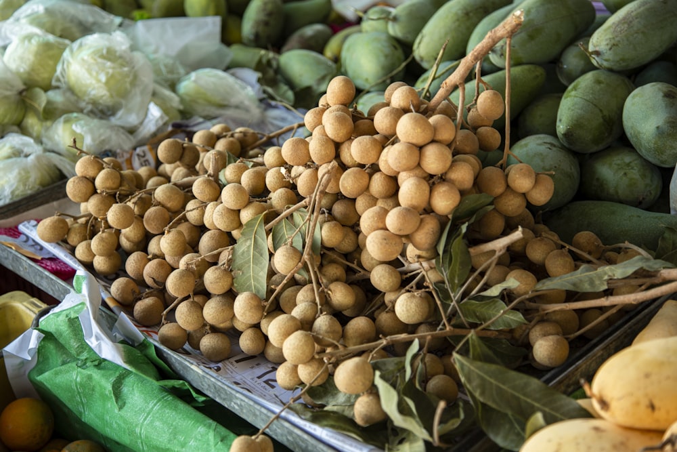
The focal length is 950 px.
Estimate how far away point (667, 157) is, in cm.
79.5
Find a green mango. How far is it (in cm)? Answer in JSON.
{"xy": [518, 89], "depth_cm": 89.4}
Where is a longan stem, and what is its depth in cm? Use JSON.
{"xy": [476, 57], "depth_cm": 64.3}
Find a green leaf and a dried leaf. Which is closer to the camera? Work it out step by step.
Green leaf: pixel (516, 392), depth: about 57.3 cm
Dried leaf: pixel (600, 274), depth: about 63.3 cm
Depths: 57.3 < 63.3
Closer to the camera: green leaf
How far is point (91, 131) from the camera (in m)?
1.099
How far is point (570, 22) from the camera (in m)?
0.909
